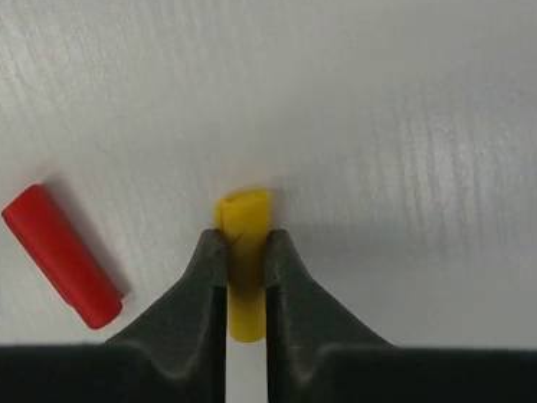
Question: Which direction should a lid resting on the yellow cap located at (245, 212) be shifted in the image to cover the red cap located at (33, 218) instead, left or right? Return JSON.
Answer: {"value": "left"}

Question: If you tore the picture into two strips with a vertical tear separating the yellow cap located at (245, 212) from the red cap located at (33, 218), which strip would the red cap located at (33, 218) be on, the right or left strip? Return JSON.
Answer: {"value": "left"}

